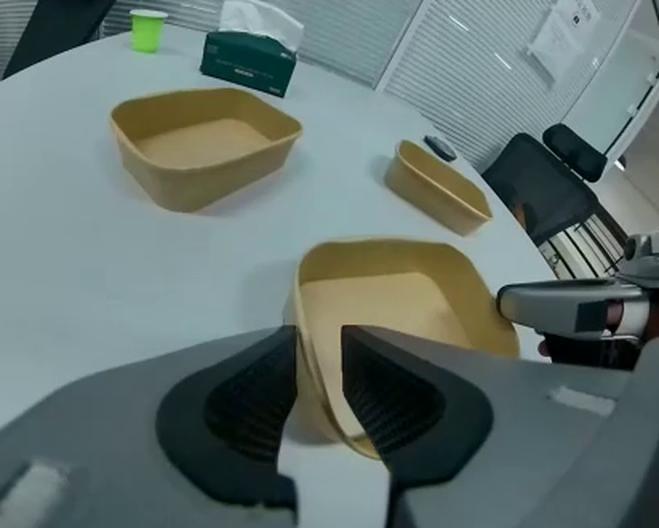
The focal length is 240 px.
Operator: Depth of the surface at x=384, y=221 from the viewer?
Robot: About 262 mm
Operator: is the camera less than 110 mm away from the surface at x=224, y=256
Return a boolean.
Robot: False
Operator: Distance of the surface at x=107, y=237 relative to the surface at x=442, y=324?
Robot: About 253 mm
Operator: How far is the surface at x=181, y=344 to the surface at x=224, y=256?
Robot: About 64 mm
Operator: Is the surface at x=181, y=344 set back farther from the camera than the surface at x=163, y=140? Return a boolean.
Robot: False
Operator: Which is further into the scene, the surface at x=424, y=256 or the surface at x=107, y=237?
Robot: The surface at x=424, y=256
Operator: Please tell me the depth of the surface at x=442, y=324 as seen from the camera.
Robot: About 193 mm
